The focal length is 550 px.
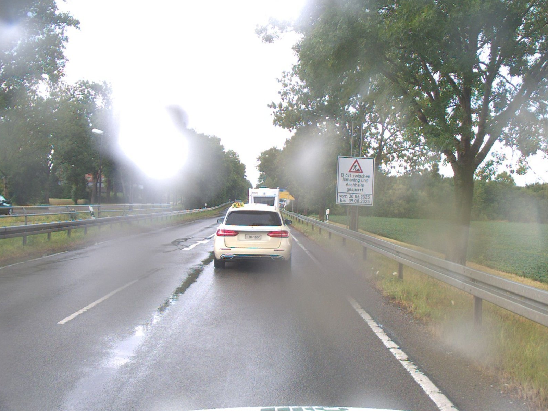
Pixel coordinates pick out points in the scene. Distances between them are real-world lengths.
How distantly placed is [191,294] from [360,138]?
28.2 m

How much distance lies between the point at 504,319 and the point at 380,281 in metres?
3.28

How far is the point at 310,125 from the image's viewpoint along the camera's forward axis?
1355 inches

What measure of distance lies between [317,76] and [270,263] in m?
6.26

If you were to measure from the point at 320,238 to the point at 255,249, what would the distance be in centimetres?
1131

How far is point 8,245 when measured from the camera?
17.8 meters

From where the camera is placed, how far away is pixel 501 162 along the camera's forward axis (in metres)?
22.1

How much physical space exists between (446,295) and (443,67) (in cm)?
503

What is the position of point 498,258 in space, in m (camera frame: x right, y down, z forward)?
(12.32, 2.77, 30.27)

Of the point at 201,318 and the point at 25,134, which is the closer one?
the point at 201,318

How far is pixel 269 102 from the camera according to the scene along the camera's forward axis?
3734cm

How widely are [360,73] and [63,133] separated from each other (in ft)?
160

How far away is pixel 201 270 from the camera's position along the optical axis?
472 inches

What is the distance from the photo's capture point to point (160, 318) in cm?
726

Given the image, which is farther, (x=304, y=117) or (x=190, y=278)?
(x=304, y=117)

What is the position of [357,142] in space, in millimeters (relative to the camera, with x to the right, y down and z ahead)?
(5632, -4046, 37436)

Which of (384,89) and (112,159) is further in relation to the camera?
(112,159)

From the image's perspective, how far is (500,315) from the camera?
766 cm

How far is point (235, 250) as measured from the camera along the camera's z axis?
1208 cm

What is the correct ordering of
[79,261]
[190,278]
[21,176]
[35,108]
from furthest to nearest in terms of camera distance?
[21,176]
[35,108]
[79,261]
[190,278]

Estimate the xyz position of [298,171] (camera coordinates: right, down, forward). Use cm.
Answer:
(231, -308, 5278)

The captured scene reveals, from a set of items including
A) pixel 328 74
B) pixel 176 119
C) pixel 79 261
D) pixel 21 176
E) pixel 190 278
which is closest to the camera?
pixel 190 278

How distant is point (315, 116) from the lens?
35.1 m
